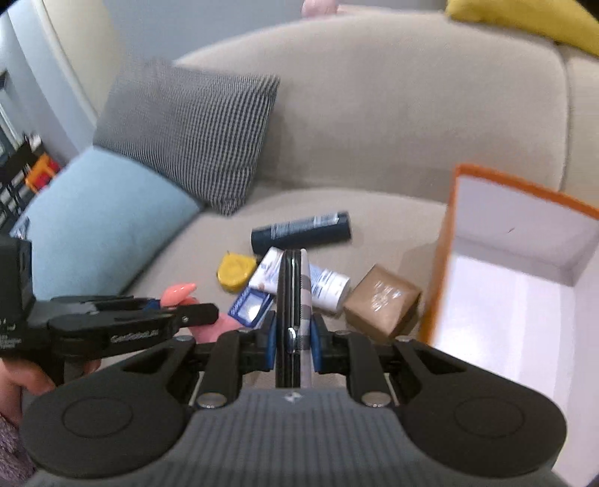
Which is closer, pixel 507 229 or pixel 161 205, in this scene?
pixel 507 229

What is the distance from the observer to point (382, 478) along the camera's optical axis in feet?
0.112

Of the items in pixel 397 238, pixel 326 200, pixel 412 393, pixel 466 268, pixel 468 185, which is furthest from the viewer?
pixel 326 200

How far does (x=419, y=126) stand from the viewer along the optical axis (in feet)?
1.057

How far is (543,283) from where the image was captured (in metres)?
0.221

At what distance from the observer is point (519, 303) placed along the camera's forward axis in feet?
0.727

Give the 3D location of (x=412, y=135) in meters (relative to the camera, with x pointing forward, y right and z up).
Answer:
(0.334, 0.148, 0.166)

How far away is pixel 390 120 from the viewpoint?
0.338m

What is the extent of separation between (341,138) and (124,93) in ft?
1.593

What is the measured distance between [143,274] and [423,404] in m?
0.458

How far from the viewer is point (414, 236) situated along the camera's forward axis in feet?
1.046

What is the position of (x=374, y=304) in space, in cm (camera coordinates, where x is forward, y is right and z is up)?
(22.9, 6.1, -3.8)

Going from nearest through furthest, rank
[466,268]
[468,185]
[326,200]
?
[468,185] < [466,268] < [326,200]

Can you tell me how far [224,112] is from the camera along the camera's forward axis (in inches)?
14.71

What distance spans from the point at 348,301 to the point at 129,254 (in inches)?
13.87

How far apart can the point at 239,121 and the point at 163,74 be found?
22.8 centimetres

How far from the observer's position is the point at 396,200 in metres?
0.369

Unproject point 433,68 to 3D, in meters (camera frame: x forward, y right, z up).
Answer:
(0.274, 0.170, 0.247)

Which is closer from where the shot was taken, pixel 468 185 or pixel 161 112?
pixel 468 185

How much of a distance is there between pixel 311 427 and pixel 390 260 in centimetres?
27.7

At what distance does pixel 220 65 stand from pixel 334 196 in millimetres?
327

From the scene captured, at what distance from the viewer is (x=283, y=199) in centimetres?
43.5

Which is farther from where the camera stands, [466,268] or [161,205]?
[161,205]
